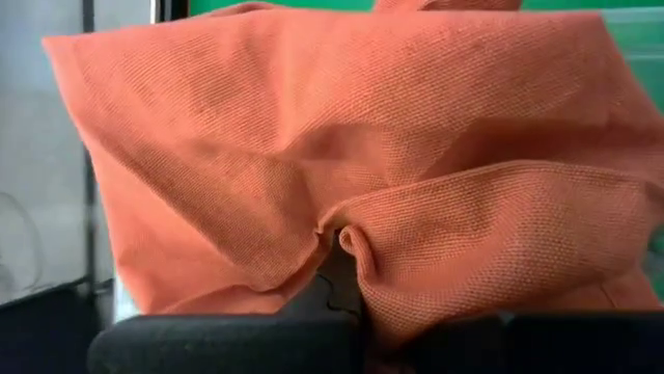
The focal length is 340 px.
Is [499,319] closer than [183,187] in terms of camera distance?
Yes

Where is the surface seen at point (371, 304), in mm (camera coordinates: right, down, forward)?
(8, 23, 69)

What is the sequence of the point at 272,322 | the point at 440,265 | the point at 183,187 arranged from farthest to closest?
the point at 183,187 > the point at 440,265 > the point at 272,322

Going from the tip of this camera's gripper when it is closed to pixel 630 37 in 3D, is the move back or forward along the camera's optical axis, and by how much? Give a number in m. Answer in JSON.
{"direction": "forward", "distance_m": 0.102}

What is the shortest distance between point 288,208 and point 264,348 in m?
0.069

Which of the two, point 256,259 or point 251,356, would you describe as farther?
point 256,259

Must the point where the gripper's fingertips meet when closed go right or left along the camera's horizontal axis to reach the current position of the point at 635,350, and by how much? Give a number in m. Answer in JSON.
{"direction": "right", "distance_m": 0.022}

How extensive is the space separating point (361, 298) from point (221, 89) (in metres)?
0.069

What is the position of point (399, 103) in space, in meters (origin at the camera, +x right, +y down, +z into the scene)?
(0.015, -0.020, 0.076)

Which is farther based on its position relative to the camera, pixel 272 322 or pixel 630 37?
pixel 630 37

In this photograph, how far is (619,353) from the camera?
3.6 centimetres

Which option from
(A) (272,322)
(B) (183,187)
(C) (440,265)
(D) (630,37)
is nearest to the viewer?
(A) (272,322)

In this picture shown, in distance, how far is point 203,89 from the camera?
0.314 feet

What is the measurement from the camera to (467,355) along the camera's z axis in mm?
44

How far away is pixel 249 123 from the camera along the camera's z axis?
95mm

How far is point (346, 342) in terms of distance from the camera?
3.5 centimetres

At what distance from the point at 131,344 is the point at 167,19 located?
0.365 meters

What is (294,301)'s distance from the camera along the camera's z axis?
0.062 metres

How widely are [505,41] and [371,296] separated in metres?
0.062

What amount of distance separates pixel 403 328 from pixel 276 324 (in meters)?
0.039

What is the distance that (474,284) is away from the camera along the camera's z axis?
6.7 centimetres

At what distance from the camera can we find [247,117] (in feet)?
0.310

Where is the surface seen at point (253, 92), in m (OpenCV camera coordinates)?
(-0.023, -0.027, 0.094)

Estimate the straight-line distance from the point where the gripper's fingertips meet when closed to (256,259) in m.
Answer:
0.036

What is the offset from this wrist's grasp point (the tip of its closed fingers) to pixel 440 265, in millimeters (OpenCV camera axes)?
(14, -2, -33)

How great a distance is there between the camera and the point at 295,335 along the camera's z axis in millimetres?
35
